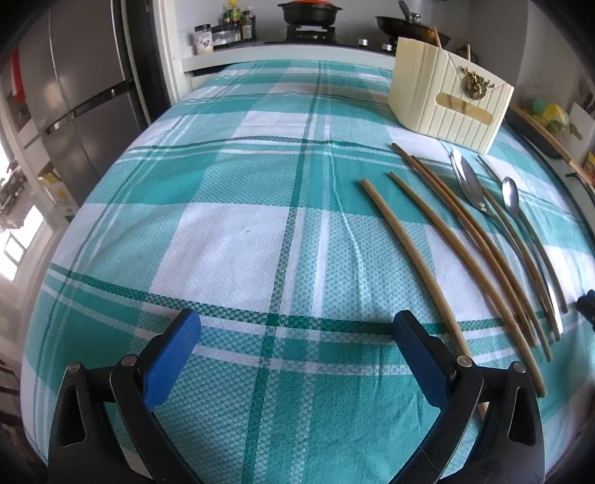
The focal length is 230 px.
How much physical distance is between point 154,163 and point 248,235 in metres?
0.158

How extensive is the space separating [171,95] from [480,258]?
32.41 inches

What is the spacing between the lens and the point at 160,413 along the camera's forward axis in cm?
7.8

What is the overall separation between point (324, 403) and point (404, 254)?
0.101 m

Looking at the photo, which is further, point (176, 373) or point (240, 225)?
point (240, 225)

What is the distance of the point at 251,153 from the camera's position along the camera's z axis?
201 mm

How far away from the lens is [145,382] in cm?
5.5

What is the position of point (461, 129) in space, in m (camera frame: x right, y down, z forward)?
(0.224, -0.159, 0.220)

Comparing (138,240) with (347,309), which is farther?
(138,240)

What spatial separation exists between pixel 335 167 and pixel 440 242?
105 mm

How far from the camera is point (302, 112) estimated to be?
0.865 feet

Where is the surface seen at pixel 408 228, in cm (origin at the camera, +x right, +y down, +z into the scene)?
(8.1, -1.3, 15.0)

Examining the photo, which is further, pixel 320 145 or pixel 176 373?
pixel 320 145

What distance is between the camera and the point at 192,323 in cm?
9.8

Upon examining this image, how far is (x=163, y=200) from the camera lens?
16.6 centimetres

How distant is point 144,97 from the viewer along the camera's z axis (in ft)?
1.700

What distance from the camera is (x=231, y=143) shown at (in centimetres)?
21.4
